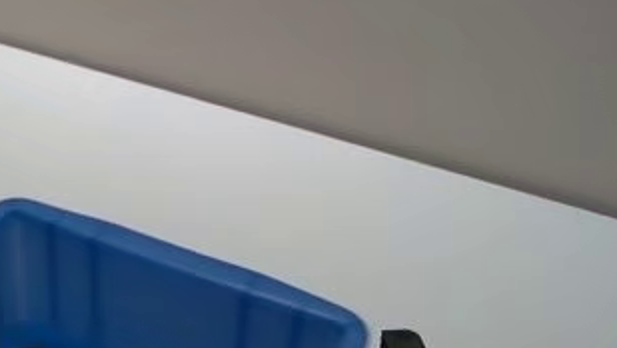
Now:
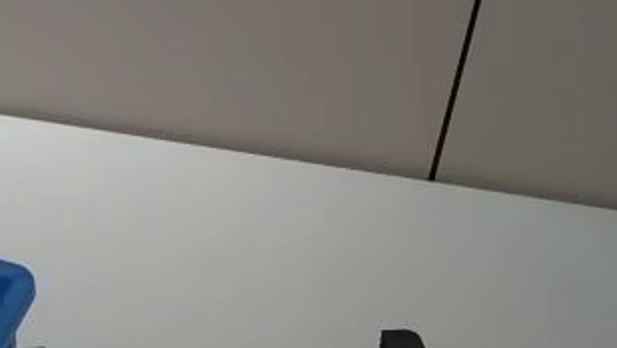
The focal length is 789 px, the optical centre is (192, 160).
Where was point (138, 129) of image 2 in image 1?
[425, 158]
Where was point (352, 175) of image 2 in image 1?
out of view
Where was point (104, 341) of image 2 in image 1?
out of view
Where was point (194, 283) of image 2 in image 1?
[499, 344]
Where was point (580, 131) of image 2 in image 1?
out of view
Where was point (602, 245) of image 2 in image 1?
out of view
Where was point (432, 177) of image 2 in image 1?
out of view
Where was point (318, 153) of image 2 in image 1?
out of view
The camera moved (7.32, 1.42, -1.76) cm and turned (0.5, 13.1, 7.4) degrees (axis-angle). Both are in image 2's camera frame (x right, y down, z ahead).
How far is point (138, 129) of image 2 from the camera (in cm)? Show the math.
Match in image 1: (425, 158)
Lens distortion: small
Without the rotation = (425, 158) rotated by (-0.5, -13.1, -7.4) degrees = (237, 147)
Disparity in x = 237 − 138 = 99 px
Pixels from centre = 237 − 192 = 45 px
Depth = (focal length × move right − pixels from centre × move ahead) ÷ disparity = (789 × 7.32 − 45 × (-1.76)) ÷ 99 = (5775.48 − (-79.2)) ÷ 99 = 5854.68 ÷ 99 = 59.1 cm
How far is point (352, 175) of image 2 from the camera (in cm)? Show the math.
Match in image 1: out of view, so can't triangulate
Depth ≈ 55.7 cm
